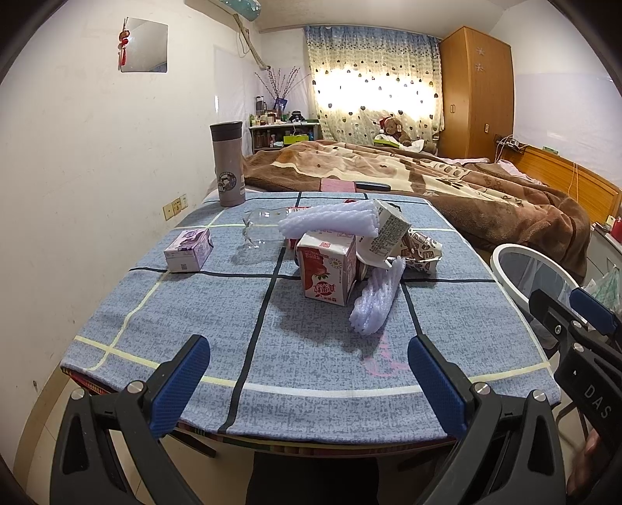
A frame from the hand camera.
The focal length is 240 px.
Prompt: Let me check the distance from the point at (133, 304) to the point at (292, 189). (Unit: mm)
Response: 585

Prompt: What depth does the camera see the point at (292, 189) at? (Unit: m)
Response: 0.722

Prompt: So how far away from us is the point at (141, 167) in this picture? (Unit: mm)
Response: 957

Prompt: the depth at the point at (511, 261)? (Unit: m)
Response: 0.355

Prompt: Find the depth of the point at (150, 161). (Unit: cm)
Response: 101.4

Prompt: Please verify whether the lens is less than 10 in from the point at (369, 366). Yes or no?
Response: Yes.

